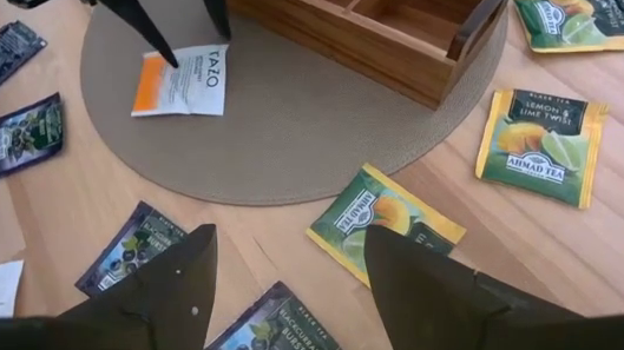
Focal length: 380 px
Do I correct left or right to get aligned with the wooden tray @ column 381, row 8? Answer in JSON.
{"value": "right"}
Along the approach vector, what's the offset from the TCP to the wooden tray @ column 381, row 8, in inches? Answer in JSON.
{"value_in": 9.3}
